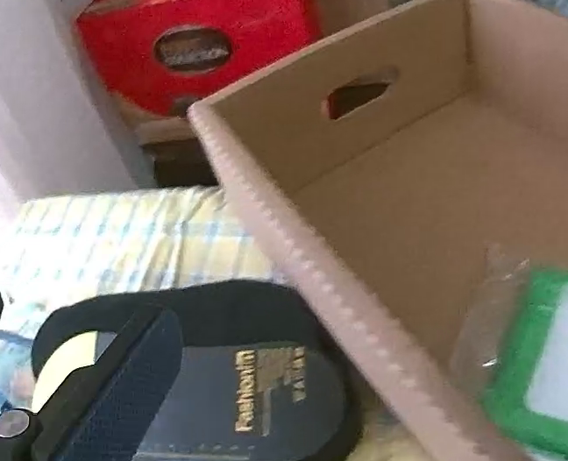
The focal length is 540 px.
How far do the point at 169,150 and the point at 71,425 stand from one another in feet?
2.515

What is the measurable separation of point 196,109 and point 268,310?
0.427 ft

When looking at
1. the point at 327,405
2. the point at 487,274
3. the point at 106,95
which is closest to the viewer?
the point at 327,405

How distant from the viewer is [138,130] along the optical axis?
2.660 feet

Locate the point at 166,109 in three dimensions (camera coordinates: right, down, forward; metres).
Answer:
(-0.175, -0.171, 0.766)

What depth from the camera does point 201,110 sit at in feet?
1.086

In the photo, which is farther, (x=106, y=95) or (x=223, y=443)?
(x=106, y=95)

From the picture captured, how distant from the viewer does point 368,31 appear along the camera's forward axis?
35.6 centimetres

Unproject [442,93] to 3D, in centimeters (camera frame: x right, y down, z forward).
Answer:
(13.1, -11.4, 42.7)

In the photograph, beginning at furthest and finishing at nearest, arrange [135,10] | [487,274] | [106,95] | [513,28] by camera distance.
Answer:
[106,95] > [135,10] > [513,28] > [487,274]

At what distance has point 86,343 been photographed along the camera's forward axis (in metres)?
0.343

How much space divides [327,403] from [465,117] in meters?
0.269

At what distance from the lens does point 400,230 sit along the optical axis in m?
0.367

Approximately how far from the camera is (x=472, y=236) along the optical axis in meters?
0.346

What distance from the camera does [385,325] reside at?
202 mm

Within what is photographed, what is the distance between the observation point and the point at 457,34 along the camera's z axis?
0.393 m

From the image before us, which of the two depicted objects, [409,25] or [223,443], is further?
[409,25]

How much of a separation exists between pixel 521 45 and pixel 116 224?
1.185 feet

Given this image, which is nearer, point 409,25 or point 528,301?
point 528,301

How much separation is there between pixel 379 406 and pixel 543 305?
0.366ft

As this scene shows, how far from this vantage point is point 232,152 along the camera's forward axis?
295mm

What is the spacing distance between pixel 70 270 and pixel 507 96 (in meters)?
0.393

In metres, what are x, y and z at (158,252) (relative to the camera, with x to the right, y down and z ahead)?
(-0.100, 0.019, 0.420)
